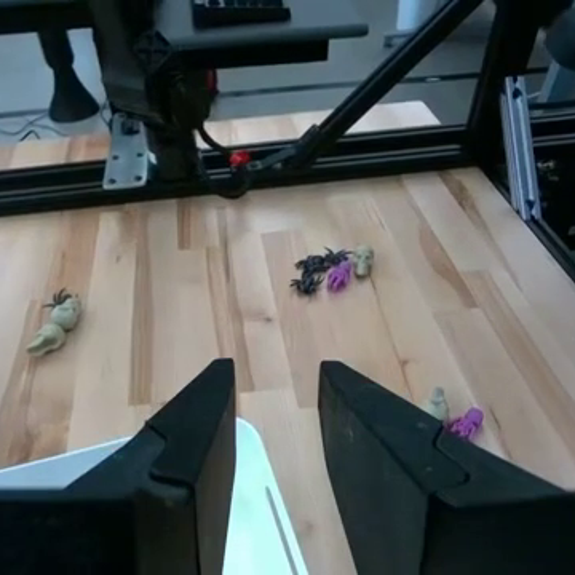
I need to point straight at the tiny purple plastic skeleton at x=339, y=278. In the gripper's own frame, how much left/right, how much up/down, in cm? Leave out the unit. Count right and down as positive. (8.8, 9.6)
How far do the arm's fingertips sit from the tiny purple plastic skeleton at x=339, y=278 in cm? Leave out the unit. 38.2
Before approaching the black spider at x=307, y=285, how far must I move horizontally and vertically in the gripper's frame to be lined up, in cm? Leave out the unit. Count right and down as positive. (5.9, 10.3)
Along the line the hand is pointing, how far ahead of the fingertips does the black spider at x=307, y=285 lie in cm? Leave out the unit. 35.9
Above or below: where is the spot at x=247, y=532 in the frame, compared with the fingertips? below
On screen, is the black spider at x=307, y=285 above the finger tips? yes
